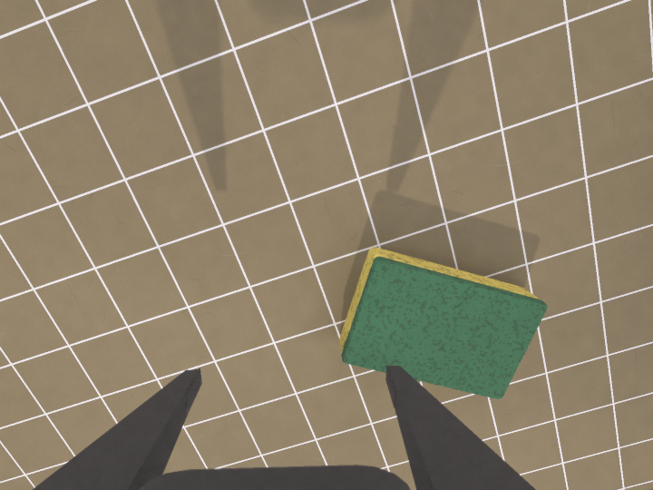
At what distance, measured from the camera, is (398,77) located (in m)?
0.175

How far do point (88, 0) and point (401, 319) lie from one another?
0.215 m

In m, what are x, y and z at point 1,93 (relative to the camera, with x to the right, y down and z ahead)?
(-0.160, -0.075, 0.173)

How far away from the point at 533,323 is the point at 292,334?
135 millimetres

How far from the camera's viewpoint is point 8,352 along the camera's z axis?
213mm

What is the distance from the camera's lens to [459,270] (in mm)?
200

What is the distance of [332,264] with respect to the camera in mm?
202

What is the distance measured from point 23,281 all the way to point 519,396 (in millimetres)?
311

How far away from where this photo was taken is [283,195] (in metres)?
0.190

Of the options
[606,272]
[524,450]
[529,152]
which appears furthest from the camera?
[524,450]

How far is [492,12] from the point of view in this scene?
168 mm

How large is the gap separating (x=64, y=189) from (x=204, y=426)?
0.167 metres

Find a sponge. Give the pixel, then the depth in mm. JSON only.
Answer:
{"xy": [439, 324], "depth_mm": 187}

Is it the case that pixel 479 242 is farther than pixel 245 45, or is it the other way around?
pixel 479 242

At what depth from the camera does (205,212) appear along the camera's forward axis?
192mm

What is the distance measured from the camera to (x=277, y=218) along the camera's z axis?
19.4 centimetres

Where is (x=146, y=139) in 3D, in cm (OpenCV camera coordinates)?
(-9.2, -5.4, 18.1)

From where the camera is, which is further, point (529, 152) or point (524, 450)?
point (524, 450)
